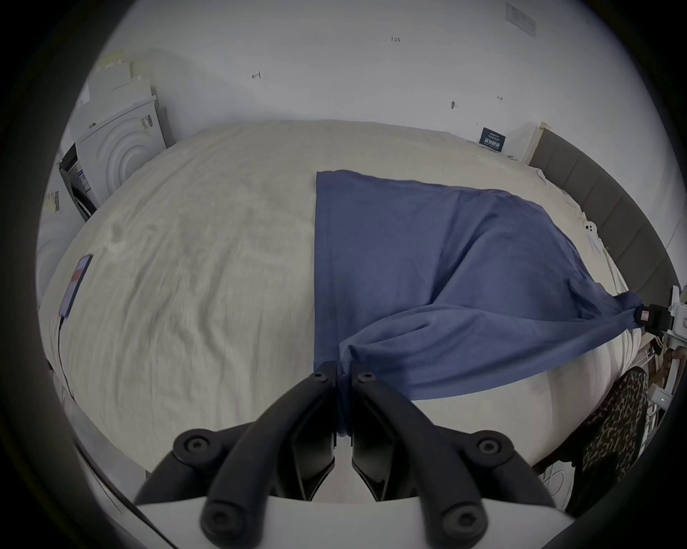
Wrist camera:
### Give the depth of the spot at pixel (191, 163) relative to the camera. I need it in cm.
41.3cm

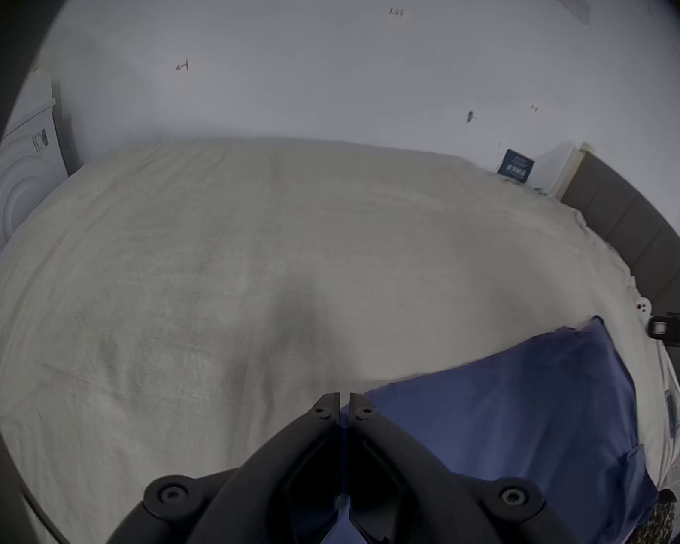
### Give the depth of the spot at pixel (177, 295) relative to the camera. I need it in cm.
22.4cm

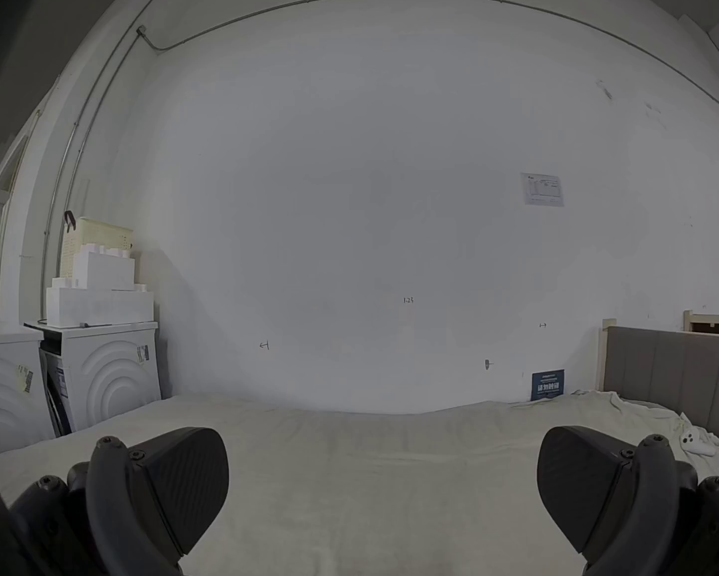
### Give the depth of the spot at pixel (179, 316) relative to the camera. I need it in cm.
129.7cm

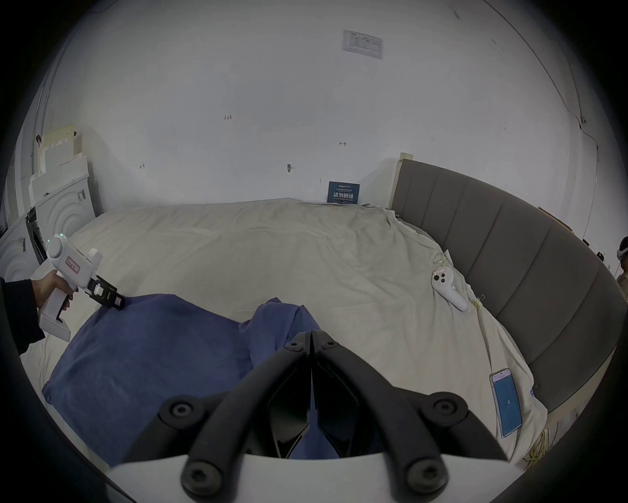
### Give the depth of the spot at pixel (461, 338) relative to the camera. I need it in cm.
28.4cm

